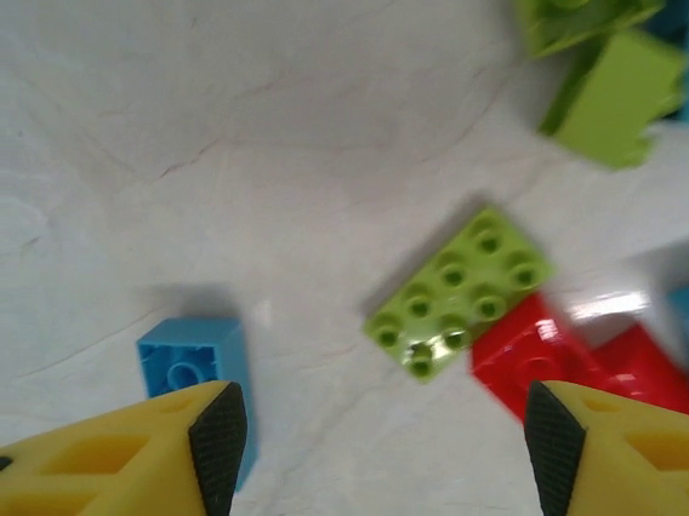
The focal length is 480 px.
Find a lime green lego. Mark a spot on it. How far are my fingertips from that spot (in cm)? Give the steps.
Where the fingertips would meet: at (385, 406), depth ~ 9.3 cm
Lime green lego: at (489, 267), depth ~ 15.8 cm
Forward = object depth - fingertip depth = 15.8 - 9.3 = 6.5 cm
Right of the fingertips ~ 3.5 cm
Down from the fingertips ~ -2.2 cm
Straight-line distance = sqrt(forward**2 + right**2 + down**2) = sqrt(6.5**2 + 3.5**2 + (-2.2)**2) = 7.7 cm
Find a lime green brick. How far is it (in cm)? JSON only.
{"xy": [624, 82], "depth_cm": 11.8}
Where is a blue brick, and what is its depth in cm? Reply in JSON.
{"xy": [187, 351], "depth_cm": 17.1}
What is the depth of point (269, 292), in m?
0.182
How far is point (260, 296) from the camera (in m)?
0.183
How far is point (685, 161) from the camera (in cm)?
15.0
